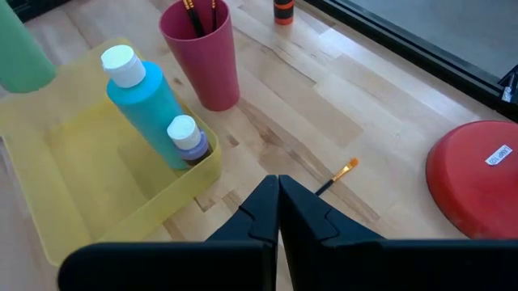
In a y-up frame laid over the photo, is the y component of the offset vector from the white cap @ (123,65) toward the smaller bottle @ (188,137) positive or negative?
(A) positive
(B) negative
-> (B) negative
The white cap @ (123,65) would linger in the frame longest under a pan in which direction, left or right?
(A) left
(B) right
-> (A) left
